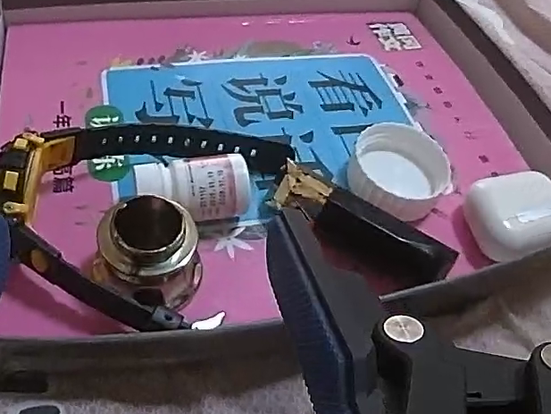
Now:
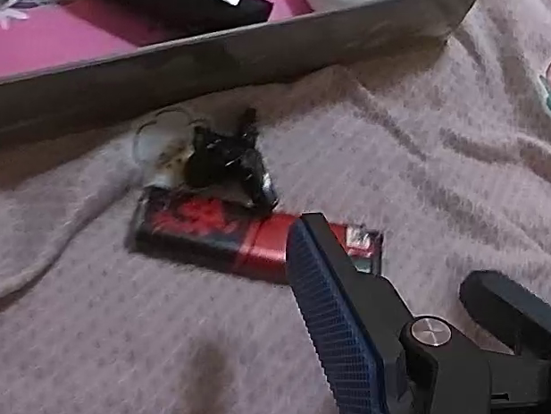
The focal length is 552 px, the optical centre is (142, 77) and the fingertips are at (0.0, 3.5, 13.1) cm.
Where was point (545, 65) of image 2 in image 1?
out of view
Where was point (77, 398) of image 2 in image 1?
out of view
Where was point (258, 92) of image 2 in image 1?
[436, 324]
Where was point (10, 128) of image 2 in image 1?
[240, 351]
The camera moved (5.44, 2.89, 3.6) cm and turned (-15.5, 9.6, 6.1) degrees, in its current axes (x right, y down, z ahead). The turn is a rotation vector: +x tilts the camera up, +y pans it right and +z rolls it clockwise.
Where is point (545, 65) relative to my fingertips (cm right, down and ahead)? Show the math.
Same point in image 1: out of view, so can't triangulate
Depth by eye ≈ 20.9 cm
Right of the camera ≈ 18.9 cm
Down from the camera ≈ -0.6 cm
From the fingertips = (right, down, depth) − fingertips = (18.9, -0.6, 20.9) − (0.0, 3.5, 13.1) = (18.9, -4.1, 7.8) cm
Between the fingers? no
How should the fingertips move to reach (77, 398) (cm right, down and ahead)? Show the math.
Same point in image 1: out of view, so can't triangulate
Depth by eye ≈ 13.5 cm
Right of the camera ≈ -1.8 cm
Down from the camera ≈ 8.9 cm
From the fingertips = (right, down, depth) − fingertips = (-1.8, 8.9, 13.5) − (0.0, 3.5, 13.1) = (-1.8, 5.4, 0.4) cm
Between the fingers? no
